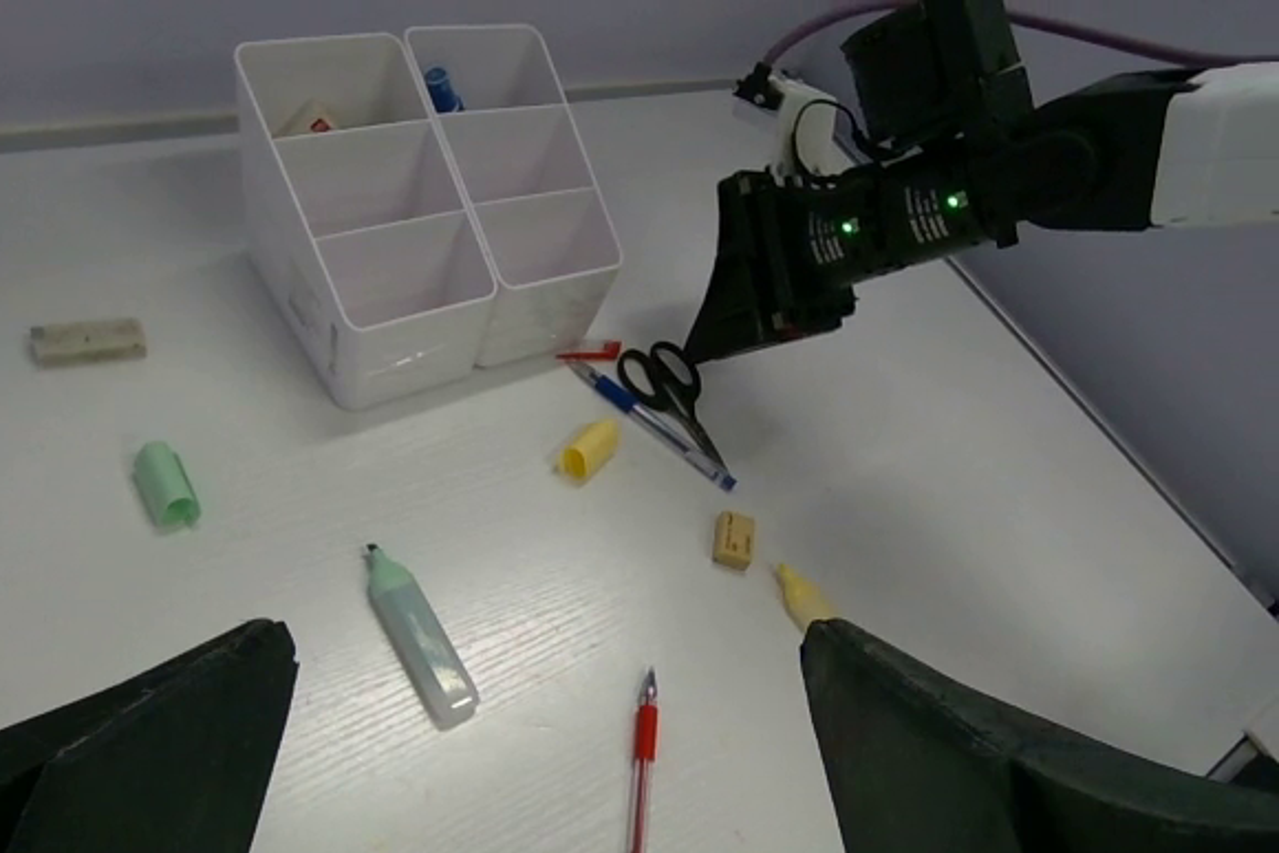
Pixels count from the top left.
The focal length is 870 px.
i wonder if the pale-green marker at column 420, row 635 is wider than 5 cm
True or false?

False

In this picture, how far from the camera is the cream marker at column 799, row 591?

52.4 cm

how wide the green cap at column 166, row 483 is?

2.7 cm

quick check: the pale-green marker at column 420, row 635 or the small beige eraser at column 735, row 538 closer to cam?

The pale-green marker

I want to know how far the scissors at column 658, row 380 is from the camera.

59.1 cm

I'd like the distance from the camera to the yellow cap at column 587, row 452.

52.0 cm

